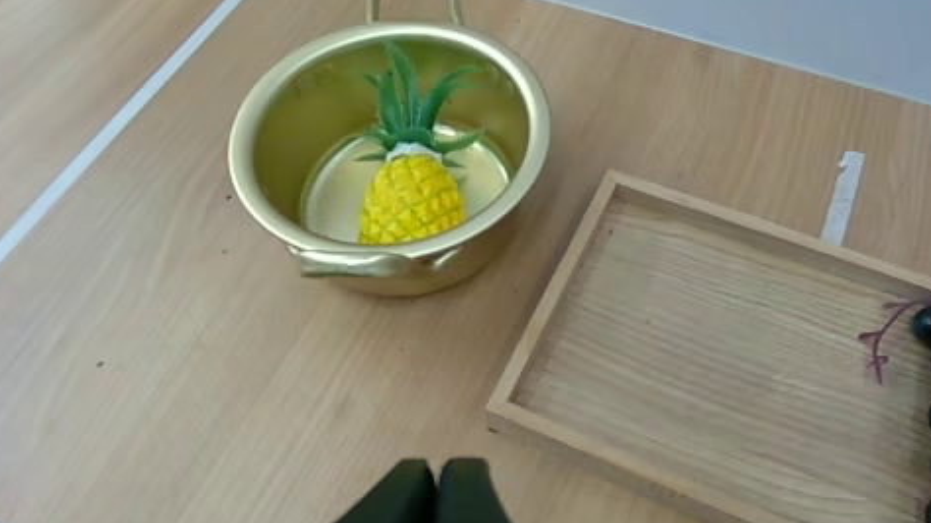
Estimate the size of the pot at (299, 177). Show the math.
Real size ≈ 16.2 cm
Edges: (304, 45), (492, 257)
Apparent size = √((492 - 304)² + (257 - 45)²) = 283 px
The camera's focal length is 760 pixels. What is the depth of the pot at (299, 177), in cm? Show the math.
Distance = focal length × real size / apparent size = 760 × 16.2 / 283 = 43.5 cm
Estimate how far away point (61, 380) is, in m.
0.404
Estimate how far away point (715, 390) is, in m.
0.380
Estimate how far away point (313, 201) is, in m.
0.453
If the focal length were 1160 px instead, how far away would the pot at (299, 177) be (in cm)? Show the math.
Distance = focal length × real size / apparent size = 1160 × 16.2 / 283 = 66.4 cm
